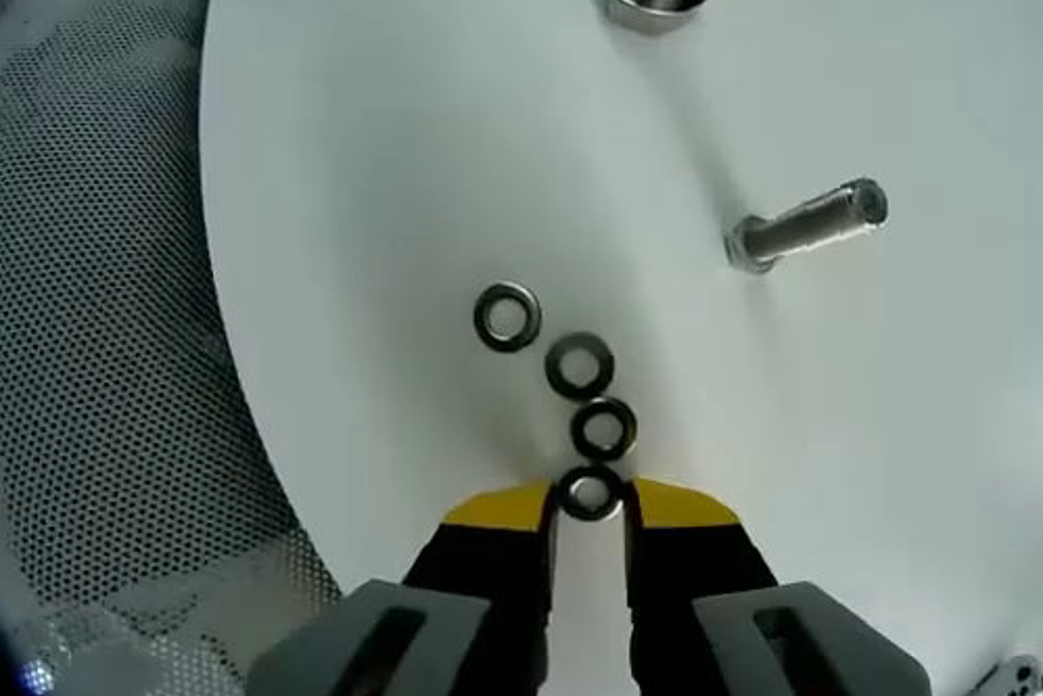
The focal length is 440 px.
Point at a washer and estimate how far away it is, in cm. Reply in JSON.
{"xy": [504, 289], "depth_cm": 12.6}
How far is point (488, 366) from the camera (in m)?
0.126
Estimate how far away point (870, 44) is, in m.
0.129
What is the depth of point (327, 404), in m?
0.126
